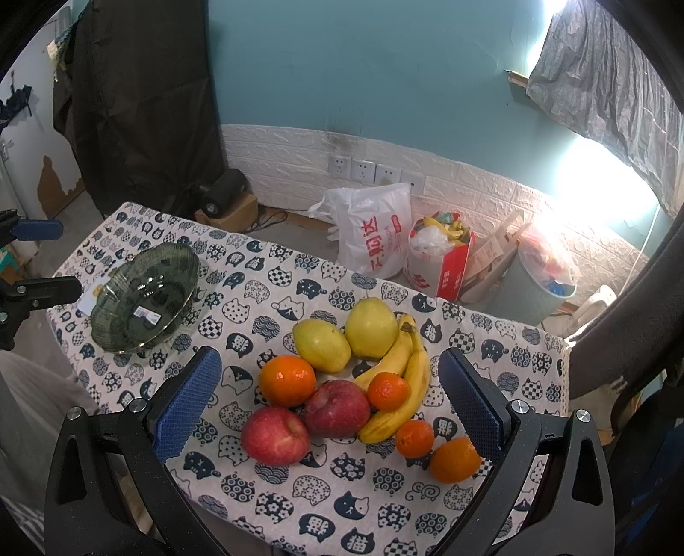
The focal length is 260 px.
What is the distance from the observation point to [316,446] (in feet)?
0.903

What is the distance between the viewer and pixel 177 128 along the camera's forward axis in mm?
732

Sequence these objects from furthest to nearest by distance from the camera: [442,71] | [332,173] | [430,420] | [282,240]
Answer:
[282,240] > [332,173] > [442,71] > [430,420]

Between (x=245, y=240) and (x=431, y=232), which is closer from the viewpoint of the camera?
(x=245, y=240)

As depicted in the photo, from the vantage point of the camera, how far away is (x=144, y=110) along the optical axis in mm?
569

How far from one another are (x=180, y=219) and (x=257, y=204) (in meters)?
0.654

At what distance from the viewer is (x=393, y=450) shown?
10.69 inches

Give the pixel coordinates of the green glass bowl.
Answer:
(143, 297)

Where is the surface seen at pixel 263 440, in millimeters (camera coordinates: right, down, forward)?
(-66, 160, 217)

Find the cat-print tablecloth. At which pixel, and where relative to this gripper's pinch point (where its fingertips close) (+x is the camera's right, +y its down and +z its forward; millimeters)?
(265, 291), offset (-104, -14, 278)

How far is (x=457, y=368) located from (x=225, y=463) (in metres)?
0.298

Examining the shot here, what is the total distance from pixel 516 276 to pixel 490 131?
428mm

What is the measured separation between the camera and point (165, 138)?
70.6 cm

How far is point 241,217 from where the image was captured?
1.058m

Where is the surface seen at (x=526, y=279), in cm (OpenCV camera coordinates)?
(54.5, 0.7, 58.7)

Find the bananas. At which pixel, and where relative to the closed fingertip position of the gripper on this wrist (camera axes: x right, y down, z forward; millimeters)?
(418, 385), offset (108, 99, 167)

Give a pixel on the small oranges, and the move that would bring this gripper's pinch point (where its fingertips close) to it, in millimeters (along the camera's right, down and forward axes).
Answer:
(454, 460), offset (135, 164, 84)

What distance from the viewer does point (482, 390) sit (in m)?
0.075

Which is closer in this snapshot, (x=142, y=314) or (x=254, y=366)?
(x=254, y=366)

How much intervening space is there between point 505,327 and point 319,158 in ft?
2.615

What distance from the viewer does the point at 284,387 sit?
10.77 inches
